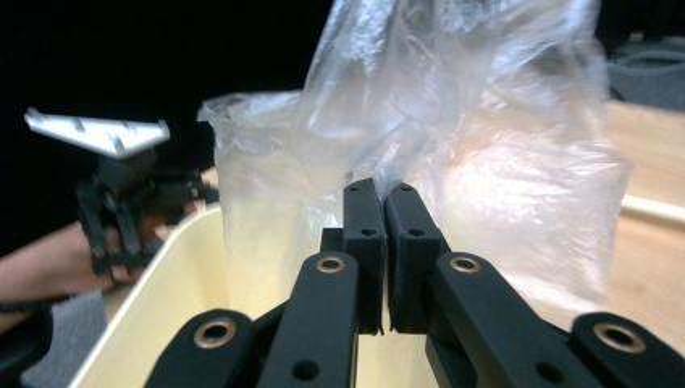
Prompt: Given point column 663, row 146 and point column 65, row 362, return the one farther from the camera. Answer in a sentence.
Response: Of point column 663, row 146 and point column 65, row 362, the one with the larger depth is point column 65, row 362.

Prompt: camera to point column 91, row 131 distance pls
Round it. Answer in a sentence.
Response: Point column 91, row 131 sits 27 centimeters from the camera.

Prompt: Is point column 647, row 248 farther from the camera than point column 71, row 327, or is it the other way around? Answer in a sentence.
Response: Of point column 647, row 248 and point column 71, row 327, the camera is farther from point column 71, row 327.

Prompt: distance from camera to point column 89, row 327? Round it. Answer in a sentence.
Response: As far as I can tell, point column 89, row 327 is 121 centimeters from the camera.

Prompt: How far does point column 233, row 63 lie from the point of view of this shot? Round it. Answer in a sentence.
Response: The depth of point column 233, row 63 is 91 centimeters.

